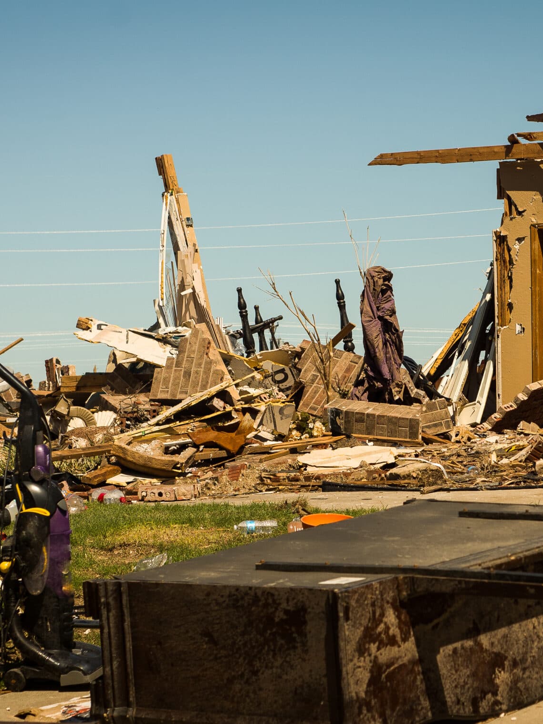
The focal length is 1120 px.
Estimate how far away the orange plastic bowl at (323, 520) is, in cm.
651.6
